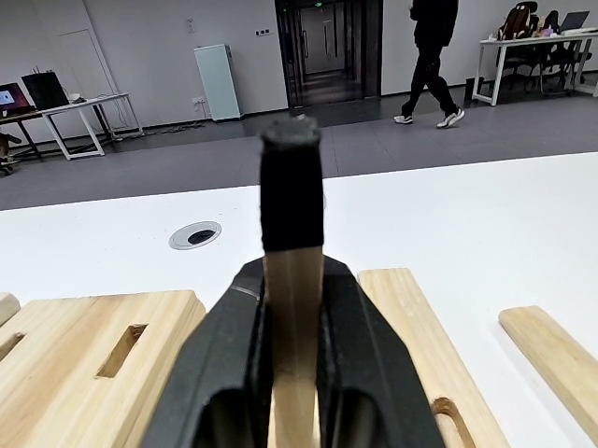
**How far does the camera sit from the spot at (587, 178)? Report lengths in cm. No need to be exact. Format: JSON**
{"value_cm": 32}

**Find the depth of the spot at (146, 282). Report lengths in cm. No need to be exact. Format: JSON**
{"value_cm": 24}

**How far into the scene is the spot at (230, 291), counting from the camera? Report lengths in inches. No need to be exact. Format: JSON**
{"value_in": 3}

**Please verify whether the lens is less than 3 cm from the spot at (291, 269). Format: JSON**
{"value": false}

